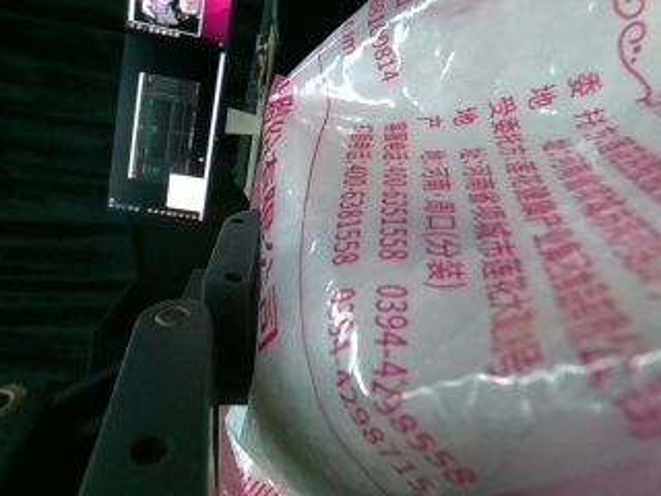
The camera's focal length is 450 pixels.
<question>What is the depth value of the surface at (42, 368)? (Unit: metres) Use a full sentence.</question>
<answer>The camera is separated from the surface at (42, 368) by 2.030 m.</answer>
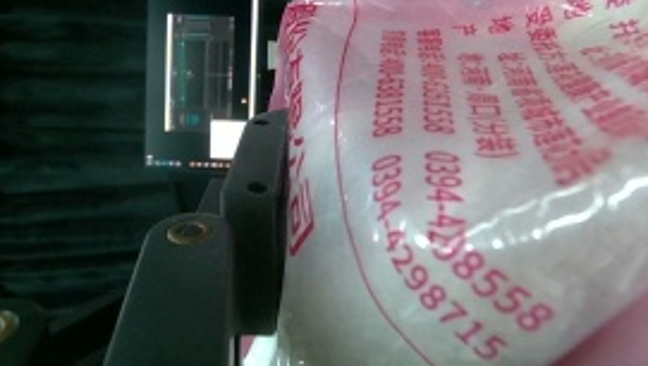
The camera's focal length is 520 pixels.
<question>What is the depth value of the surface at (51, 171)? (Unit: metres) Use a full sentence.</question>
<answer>The camera is separated from the surface at (51, 171) by 2.067 m.</answer>
